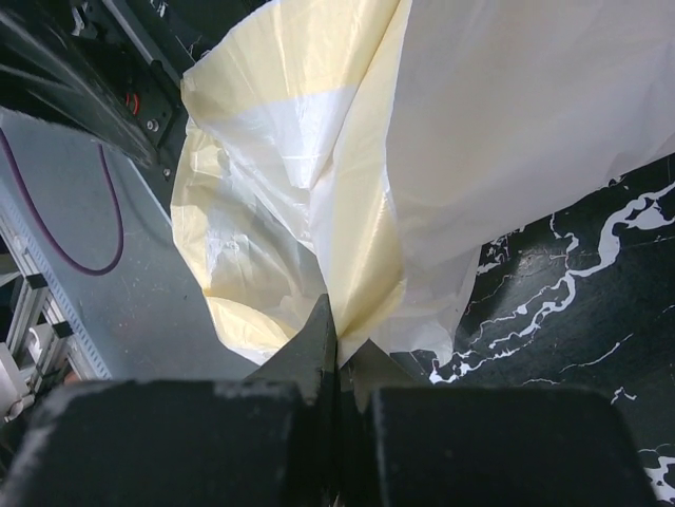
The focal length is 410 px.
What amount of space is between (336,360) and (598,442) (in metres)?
0.065

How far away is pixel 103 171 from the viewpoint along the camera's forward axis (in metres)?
0.567

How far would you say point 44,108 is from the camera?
0.172m

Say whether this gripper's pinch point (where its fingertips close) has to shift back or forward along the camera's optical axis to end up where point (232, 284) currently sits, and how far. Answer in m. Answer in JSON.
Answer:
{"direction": "forward", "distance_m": 0.075}

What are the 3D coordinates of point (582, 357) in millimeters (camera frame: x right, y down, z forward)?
(168, 69, 285)

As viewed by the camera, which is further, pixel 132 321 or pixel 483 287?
pixel 132 321

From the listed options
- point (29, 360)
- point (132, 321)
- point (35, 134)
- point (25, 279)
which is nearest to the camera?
point (132, 321)

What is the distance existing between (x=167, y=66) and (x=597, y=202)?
17.60 inches

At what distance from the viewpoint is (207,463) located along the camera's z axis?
0.030m

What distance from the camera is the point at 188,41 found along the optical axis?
17.06 inches

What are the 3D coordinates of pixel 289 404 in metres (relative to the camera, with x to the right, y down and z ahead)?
(-0.005, 0.014, 0.040)

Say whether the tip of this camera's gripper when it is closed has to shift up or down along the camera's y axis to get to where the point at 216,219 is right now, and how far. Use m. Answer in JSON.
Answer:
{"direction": "up", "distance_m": 0.041}

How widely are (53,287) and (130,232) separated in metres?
0.305

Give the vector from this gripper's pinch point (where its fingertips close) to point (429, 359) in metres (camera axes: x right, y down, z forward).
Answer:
(0.077, 0.067, 0.202)

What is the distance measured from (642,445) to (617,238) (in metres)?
0.142

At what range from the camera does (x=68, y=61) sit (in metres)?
0.150

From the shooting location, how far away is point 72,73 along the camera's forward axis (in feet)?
0.499

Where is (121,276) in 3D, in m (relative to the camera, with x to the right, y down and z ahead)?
(-0.319, 0.026, 0.595)

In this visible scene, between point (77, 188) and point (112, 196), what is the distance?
0.101 meters

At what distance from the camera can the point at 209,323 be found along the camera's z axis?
0.503 metres

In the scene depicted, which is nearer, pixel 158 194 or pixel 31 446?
pixel 31 446

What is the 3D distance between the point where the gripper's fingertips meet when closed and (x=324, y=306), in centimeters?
1.5

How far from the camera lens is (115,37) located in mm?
483

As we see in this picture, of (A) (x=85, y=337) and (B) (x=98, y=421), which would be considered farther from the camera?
(A) (x=85, y=337)

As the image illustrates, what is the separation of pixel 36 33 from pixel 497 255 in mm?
284

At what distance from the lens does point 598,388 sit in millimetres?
284

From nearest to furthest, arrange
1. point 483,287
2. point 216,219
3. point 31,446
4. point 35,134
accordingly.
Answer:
point 31,446, point 216,219, point 483,287, point 35,134
